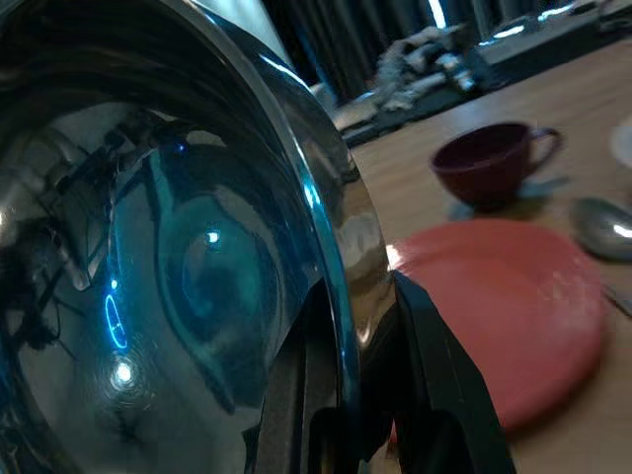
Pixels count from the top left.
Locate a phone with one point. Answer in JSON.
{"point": null}

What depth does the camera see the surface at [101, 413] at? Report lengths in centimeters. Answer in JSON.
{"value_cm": 16.3}

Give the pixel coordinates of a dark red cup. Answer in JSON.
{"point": [489, 164]}

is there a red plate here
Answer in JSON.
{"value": true}

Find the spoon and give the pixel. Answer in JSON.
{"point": [603, 218]}

